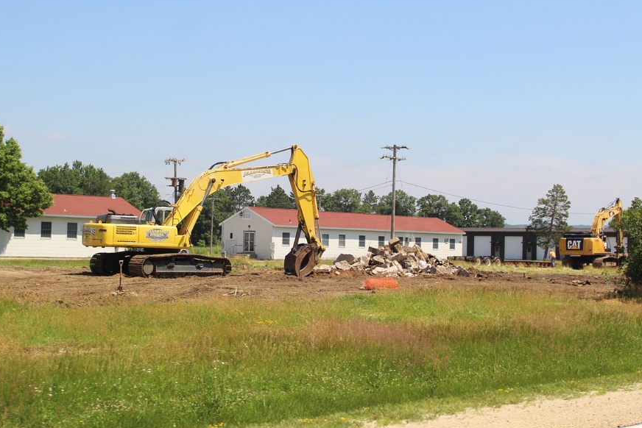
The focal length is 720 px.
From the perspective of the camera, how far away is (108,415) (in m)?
7.87

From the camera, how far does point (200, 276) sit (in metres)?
30.5

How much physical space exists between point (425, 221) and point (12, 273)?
47193 millimetres

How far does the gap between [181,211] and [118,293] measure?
29.8 feet

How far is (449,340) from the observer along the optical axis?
40.4 feet

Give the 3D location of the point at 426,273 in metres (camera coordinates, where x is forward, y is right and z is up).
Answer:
(33.46, 4.92, -2.80)

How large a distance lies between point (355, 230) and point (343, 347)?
53.2 m

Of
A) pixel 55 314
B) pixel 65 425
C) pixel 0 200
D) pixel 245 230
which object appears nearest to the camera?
pixel 65 425

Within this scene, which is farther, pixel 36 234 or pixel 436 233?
pixel 436 233

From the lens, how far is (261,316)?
15.0m

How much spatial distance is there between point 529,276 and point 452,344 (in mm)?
25685

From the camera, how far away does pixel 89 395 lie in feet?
27.6

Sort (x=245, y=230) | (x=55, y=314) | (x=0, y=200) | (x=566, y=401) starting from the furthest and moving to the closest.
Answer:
(x=245, y=230) → (x=0, y=200) → (x=55, y=314) → (x=566, y=401)

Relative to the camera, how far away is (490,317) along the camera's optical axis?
16.3m

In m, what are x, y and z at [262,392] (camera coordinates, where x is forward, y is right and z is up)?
(9.22, -0.75, -2.30)

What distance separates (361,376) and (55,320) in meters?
6.87

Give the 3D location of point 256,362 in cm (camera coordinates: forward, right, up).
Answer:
(1035, -93, -215)

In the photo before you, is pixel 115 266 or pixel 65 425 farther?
pixel 115 266

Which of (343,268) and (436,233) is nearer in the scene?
(343,268)

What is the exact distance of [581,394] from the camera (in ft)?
31.9

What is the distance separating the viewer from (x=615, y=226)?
2484 cm

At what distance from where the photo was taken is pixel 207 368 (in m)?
9.76

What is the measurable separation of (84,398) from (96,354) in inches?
84.3
